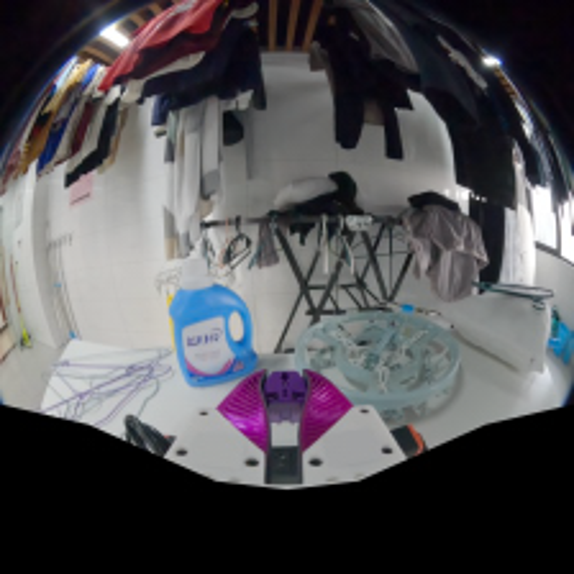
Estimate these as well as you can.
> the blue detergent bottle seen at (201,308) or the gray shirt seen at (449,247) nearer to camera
The blue detergent bottle.
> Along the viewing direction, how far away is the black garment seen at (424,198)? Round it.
108 cm.
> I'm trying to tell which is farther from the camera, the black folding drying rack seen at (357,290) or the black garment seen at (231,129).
The black folding drying rack.
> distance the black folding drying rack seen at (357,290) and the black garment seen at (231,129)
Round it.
132 cm.
